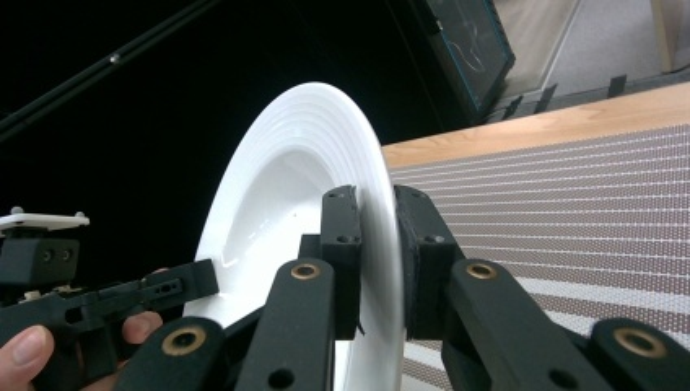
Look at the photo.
The distance between the lens and the point at (462, 357) is 0.07 meters.
The z-distance from the camera to the point at (458, 96) is 1.38 meters.
Looking at the point at (620, 310) and the point at (393, 124), the camera sits closer to the point at (620, 310).
The z-distance from the camera to the point at (267, 21) is 1.29 meters.
Measured in 3D, the distance from the point at (620, 310) to the point at (458, 96) is 1.29 meters.
